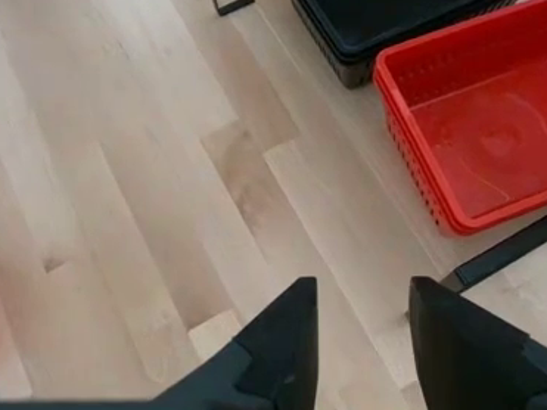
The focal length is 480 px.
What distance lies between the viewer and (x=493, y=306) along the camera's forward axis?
0.433 m

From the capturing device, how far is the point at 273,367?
6.8 centimetres

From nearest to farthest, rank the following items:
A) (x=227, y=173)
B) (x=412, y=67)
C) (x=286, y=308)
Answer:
(x=286, y=308), (x=412, y=67), (x=227, y=173)

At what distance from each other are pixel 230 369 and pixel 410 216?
428mm

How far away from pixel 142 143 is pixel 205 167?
0.074m

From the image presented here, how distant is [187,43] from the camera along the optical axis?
557 mm

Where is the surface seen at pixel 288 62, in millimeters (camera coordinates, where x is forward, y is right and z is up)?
(538, 18, 158)

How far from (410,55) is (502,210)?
10.6 cm

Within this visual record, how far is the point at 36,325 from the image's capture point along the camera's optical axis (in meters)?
0.460

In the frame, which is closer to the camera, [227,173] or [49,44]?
[227,173]

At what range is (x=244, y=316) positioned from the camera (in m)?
0.448

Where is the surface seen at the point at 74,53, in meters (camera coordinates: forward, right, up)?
(0.563, -0.222, 0.170)

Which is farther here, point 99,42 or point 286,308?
point 99,42

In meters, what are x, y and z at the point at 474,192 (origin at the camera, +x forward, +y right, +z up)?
(0.303, 0.131, 0.008)

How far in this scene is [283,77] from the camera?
1.746 feet

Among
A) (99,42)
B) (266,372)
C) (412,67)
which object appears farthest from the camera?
(99,42)

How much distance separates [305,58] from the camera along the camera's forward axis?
538 millimetres

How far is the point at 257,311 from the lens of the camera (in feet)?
1.442

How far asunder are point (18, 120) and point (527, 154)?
0.501 metres

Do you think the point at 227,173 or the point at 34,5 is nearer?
the point at 227,173

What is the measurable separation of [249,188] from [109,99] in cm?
18.8

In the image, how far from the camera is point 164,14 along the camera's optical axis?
0.573 metres

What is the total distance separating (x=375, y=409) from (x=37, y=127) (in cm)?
44.7
